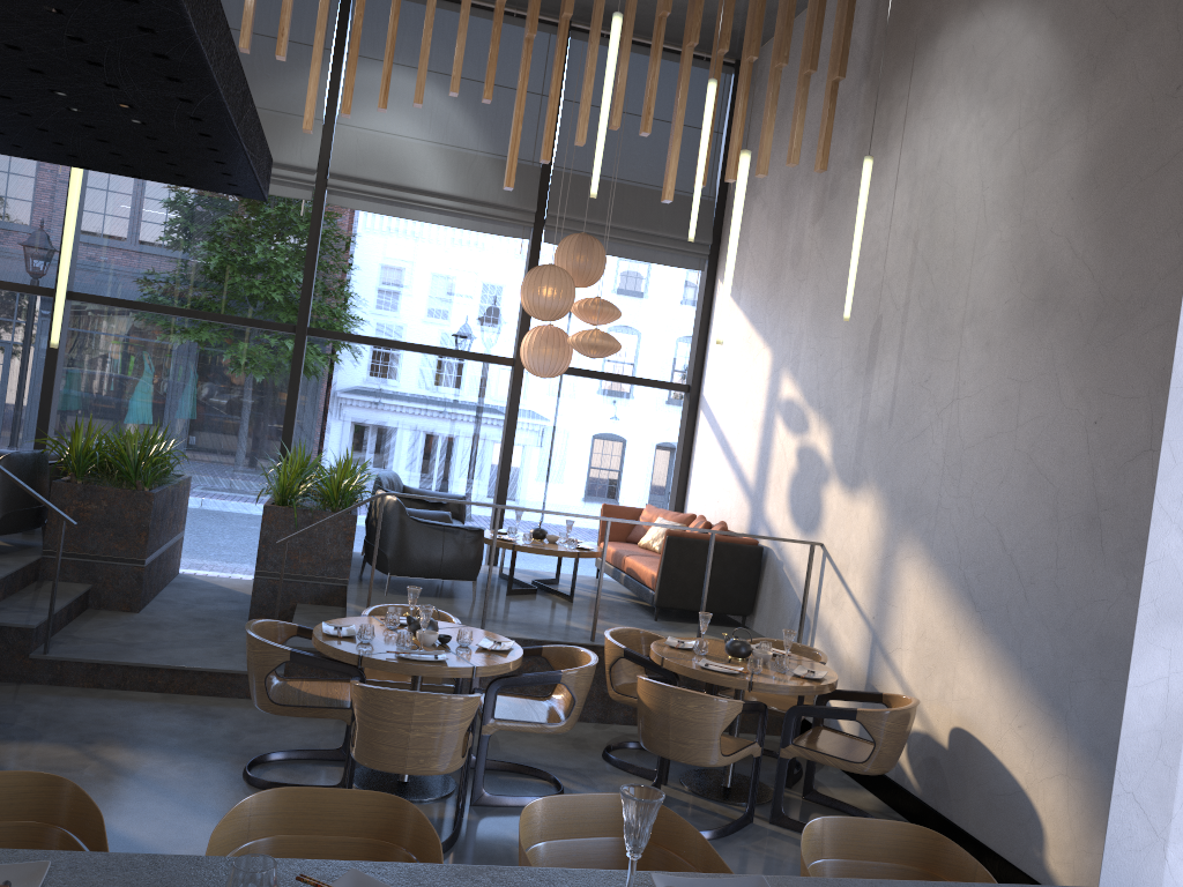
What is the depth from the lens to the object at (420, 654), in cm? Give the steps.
Opposite edges: (395, 654), (446, 656)
Actual size across the line of sight: about 25.1 cm
Size in pixels = sqrt((446 - 395)^2 + (656 - 654)^2) = 51 px
Focal length: about 1020 px
Distance from the camera = focal length * actual size / size in pixels = 1020 * 25.1 / 51 = 502.0 cm
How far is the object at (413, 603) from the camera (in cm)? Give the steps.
Opposite edges: (414, 585), (413, 618)
Actual size across the line of sight: about 18.0 cm
Size in pixels = sqrt((414 - 413)^2 + (618 - 585)^2) = 33 px
Distance from the camera = focal length * actual size / size in pixels = 1020 * 18.0 / 33 = 556.4 cm
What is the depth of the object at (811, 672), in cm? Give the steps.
Opposite edges: (793, 670), (826, 675)
Actual size across the line of sight: about 18.8 cm
Size in pixels = sqrt((826 - 793)^2 + (675 - 670)^2) = 33 px
Distance from the camera = focal length * actual size / size in pixels = 1020 * 18.8 / 33 = 581.1 cm
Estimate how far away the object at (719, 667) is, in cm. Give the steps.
Opposite edges: (694, 662), (745, 671)
Actual size across the line of sight: about 28.5 cm
Size in pixels = sqrt((745 - 694)^2 + (671 - 662)^2) = 52 px
Distance from the camera = focal length * actual size / size in pixels = 1020 * 28.5 / 52 = 559.0 cm
